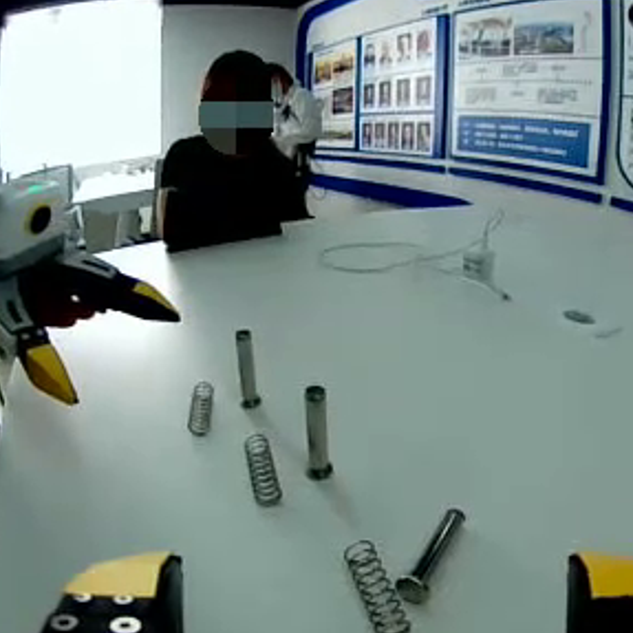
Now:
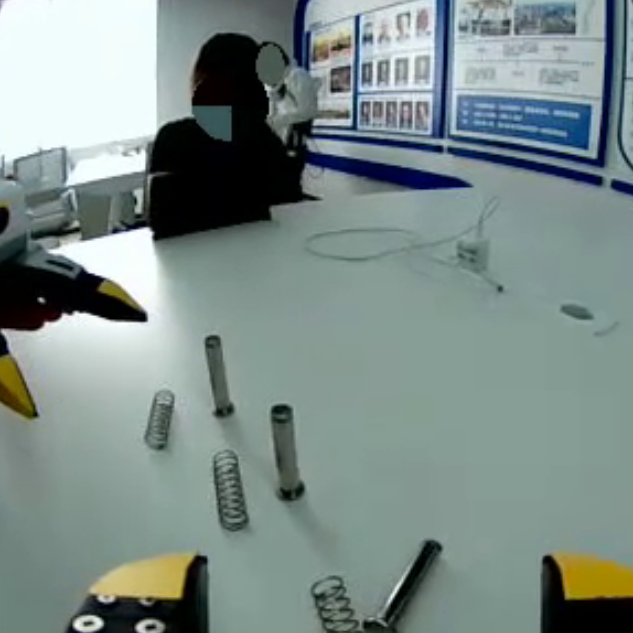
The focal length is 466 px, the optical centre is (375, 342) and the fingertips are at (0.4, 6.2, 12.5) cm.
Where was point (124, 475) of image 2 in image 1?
[162, 459]
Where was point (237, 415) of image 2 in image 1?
[263, 407]
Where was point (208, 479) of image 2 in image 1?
[241, 461]
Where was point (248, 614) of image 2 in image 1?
[281, 580]
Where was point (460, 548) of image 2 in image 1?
[481, 522]
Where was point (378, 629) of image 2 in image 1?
[410, 587]
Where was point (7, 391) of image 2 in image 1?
[48, 378]
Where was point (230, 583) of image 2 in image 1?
[262, 555]
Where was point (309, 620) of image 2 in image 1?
[343, 582]
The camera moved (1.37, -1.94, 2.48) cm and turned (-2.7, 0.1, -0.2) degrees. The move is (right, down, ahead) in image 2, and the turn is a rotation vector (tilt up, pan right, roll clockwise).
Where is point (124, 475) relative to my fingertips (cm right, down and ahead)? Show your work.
In image 1: (162, 459)
Lens distortion: too large to triangulate
Depth by eye ≈ 25.1 cm
Right of the camera ≈ -15.6 cm
Down from the camera ≈ 8.2 cm
Offset = (right, down, depth) - fingertips = (-15.6, 8.2, 25.1) - (0.4, 6.2, 12.5) = (-16.0, 2.0, 12.6) cm
Is that point where the fingertips would close? no
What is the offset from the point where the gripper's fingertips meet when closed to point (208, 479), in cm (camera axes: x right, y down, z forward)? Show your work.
In image 1: (241, 461)
Lens distortion: too large to triangulate
Depth by eye ≈ 25.7 cm
Right of the camera ≈ -10.0 cm
Down from the camera ≈ 8.2 cm
Offset = (right, down, depth) - fingertips = (-10.0, 8.2, 25.7) - (0.4, 6.2, 12.5) = (-10.4, 2.0, 13.2) cm
Is that point where the fingertips would close? no
